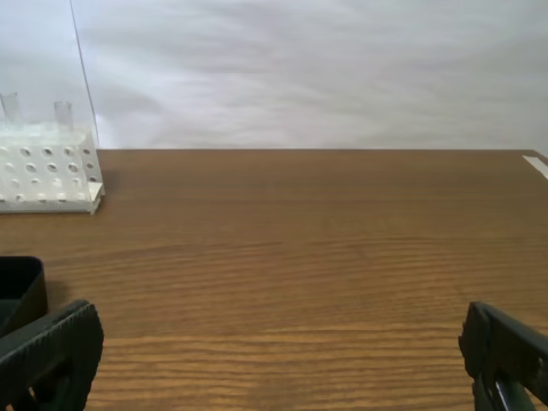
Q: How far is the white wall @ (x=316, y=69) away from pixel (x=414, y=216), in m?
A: Around 0.271 meters.
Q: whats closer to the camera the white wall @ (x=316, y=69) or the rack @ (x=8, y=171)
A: The rack.
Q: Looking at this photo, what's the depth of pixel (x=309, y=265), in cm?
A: That's 38.4 centimeters.
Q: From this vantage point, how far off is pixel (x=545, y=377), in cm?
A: 6.3 centimeters from the camera.
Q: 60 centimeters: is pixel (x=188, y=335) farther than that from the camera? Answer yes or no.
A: no
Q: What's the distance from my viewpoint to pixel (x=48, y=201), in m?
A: Roughly 0.439 meters.
